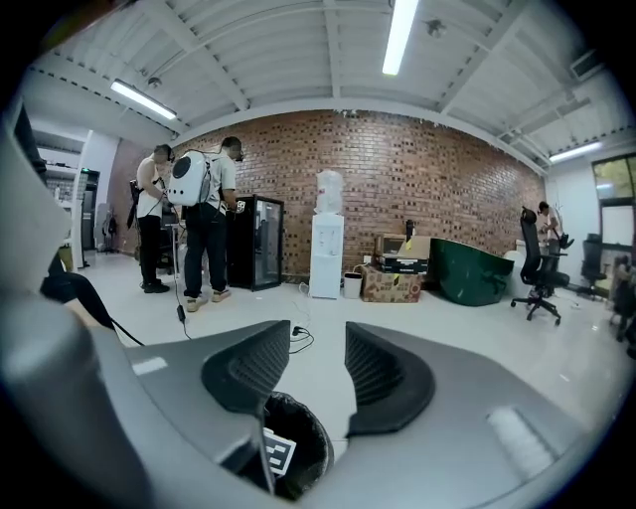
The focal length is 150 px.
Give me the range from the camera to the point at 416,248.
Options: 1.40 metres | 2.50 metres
1.40 metres
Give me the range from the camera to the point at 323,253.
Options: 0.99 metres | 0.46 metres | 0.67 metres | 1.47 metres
1.47 metres
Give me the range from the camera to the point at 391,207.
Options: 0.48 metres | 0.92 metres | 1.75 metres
1.75 metres
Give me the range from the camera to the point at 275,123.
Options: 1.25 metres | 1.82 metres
1.82 metres
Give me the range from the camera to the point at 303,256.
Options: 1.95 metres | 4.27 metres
1.95 metres
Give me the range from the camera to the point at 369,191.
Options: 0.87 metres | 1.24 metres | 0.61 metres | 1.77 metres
1.77 metres
